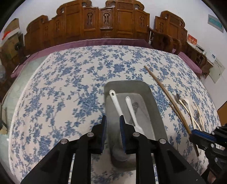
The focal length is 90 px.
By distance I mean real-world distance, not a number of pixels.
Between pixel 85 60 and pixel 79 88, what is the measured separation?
0.616ft

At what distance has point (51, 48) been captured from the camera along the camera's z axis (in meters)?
0.85

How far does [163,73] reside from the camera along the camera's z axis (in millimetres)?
360

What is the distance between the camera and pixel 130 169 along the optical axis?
0.14 meters

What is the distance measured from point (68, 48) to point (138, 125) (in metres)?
1.01

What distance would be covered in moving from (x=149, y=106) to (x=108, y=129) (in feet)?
0.41

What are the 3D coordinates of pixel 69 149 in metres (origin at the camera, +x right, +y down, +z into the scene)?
(-0.040, 0.048, 0.060)

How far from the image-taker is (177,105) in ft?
0.82

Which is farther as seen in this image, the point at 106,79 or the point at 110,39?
the point at 110,39

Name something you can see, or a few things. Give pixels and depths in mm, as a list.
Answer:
- grey tray (154, 102): 196 mm

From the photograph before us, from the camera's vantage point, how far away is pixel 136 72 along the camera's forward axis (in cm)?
34.4

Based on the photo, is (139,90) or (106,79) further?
(106,79)

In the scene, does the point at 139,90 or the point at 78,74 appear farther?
the point at 78,74

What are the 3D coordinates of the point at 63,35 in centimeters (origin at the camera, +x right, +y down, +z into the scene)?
(-69.6, -86.6, 85.3)

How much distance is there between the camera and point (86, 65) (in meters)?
0.36

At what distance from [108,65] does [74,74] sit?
14.5 centimetres

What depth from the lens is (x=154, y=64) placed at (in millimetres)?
397

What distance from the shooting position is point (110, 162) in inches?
6.09
